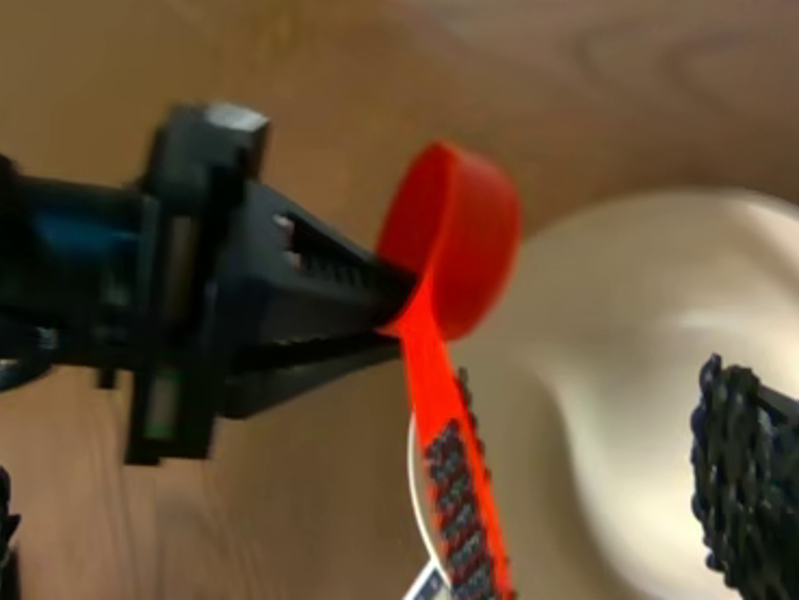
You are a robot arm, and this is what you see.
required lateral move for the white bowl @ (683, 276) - right
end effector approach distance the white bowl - 0.169 m
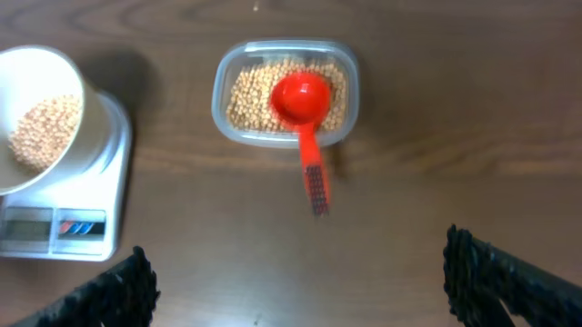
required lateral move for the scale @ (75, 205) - left
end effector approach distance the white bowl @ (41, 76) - 0.295 m
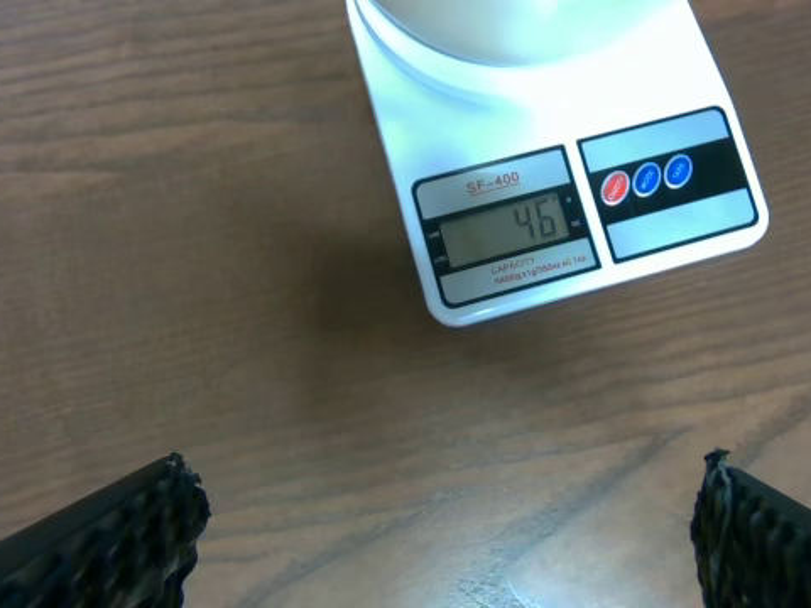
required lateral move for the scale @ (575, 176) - right
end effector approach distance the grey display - 0.148 m
